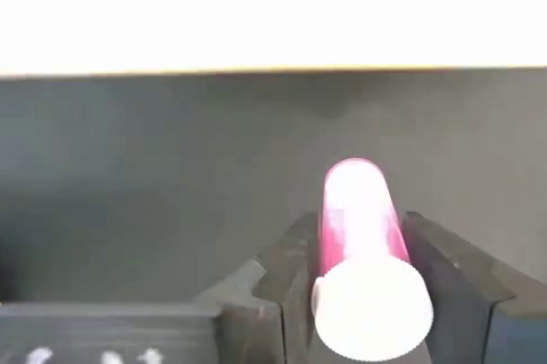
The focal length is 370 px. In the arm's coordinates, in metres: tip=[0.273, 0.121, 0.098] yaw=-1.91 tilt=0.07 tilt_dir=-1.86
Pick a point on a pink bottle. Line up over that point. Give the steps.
Pink bottle: pixel (357, 222)
Where the gripper would land: (362, 226)
Gap right in the picture ≈ -0.003 m
Gap up in the picture ≈ 0.008 m
Picture right, in the arm's axes = (cos(yaw), sin(yaw)) = (cos(-1.91), sin(-1.91)) = (-0.333, -0.943)
Picture up, in the arm's axes = (-sin(yaw), cos(yaw)) = (0.943, -0.333)
Move = gap right × picture right + gap up × picture up = -0.003 × (-0.333, -0.943) + 0.008 × (0.943, -0.333) = (0.009, 0.000) m
New position = tip + move = (0.273, 0.121) + (0.009, 0.000) = (0.282, 0.121) m
Distance to move = √(0.009² + 0.000²) = 0.009 m
Lined up before the move (within 0.02 m)? 0.009 < 0.02, so yes
